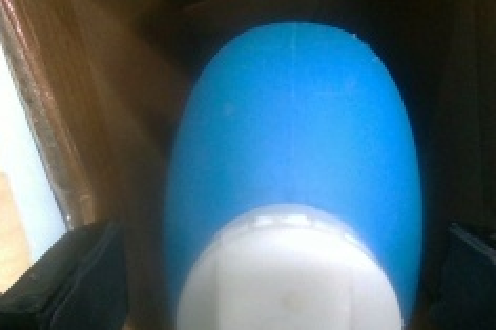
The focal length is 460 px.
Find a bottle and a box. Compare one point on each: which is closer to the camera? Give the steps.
Bottle: at (261, 267), depth ~ 6.1 cm
Box: at (116, 30), depth ~ 13.2 cm
Depths: 6.1 < 13.2
Closer to the camera: bottle
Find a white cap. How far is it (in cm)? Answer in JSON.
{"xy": [288, 320], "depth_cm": 5.8}
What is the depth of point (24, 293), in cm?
6.6
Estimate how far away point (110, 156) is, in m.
0.114
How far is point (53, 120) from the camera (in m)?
0.092
